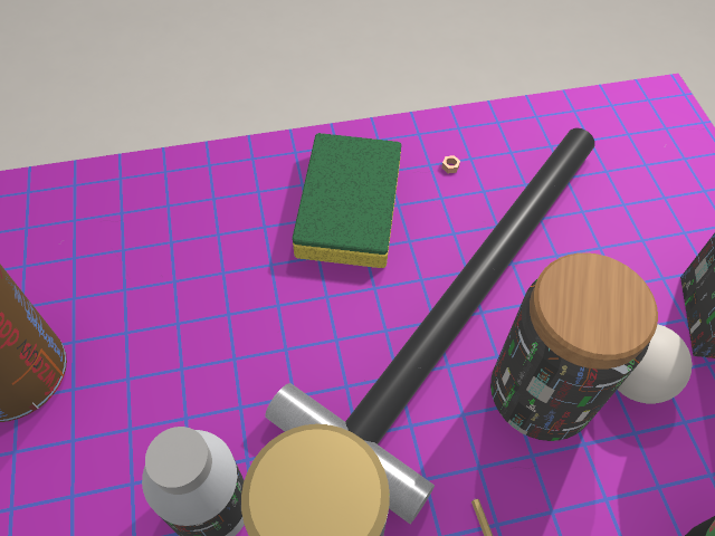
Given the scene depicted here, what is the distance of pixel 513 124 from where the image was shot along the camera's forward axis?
59.3 cm

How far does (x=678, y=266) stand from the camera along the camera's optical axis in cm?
51.5

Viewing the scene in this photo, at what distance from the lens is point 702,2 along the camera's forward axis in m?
1.740

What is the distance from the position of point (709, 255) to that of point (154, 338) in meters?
0.385

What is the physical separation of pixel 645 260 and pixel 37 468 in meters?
0.445

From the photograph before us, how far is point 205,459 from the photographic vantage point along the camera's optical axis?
1.099ft

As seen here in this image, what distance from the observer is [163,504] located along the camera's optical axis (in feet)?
1.131

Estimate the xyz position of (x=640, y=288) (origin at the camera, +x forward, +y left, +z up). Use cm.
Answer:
(36.0, -14.9, -1.1)

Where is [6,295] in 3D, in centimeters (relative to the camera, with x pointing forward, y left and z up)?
(38.0, 19.2, -1.5)

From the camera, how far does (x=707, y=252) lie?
1.536 feet

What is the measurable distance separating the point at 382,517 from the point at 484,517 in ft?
0.445

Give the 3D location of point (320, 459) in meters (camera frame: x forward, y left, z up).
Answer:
(0.311, 0.017, -0.087)

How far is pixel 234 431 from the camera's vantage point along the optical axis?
443 millimetres

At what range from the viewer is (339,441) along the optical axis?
31.6 centimetres

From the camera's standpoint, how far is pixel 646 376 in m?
0.421
